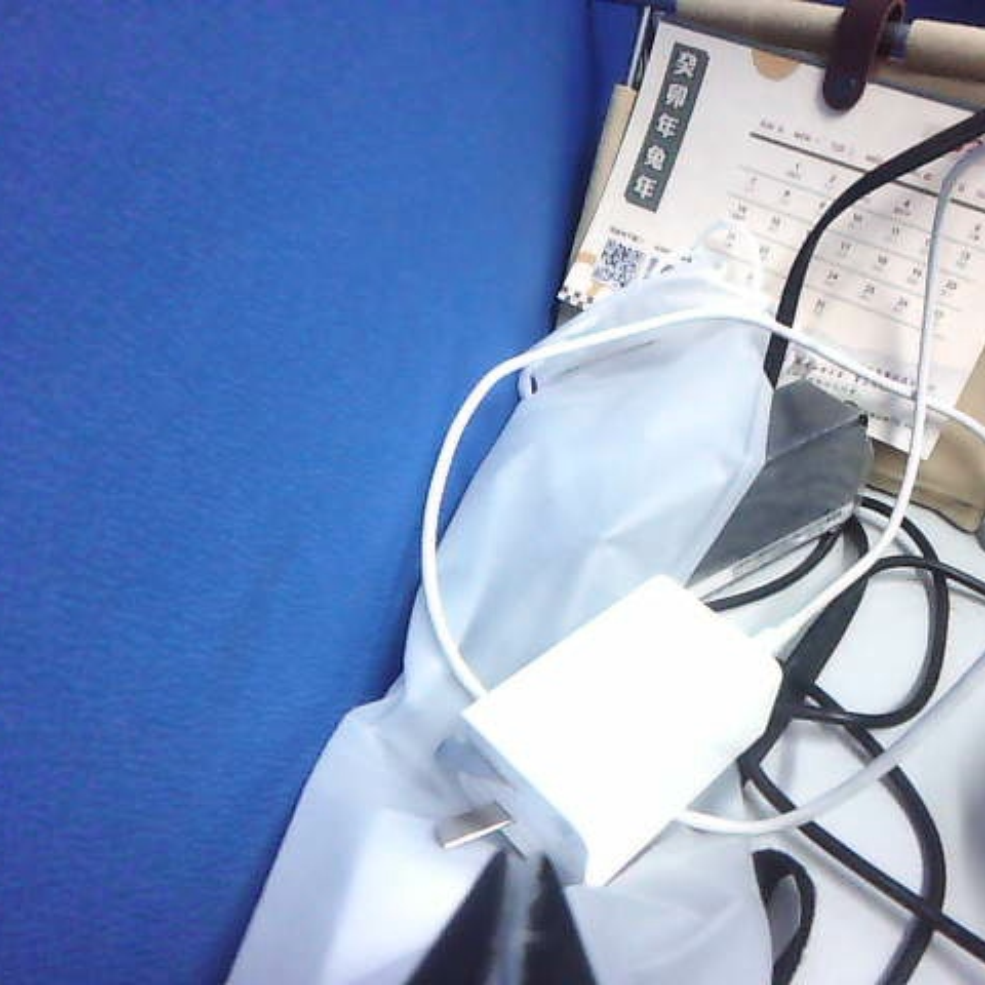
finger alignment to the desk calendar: Right by 10.9 centimetres, up by 0.4 centimetres.
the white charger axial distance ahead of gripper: 9.5 centimetres.
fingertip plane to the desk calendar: 26.8 centimetres.
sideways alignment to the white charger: Right by 0.9 centimetres.
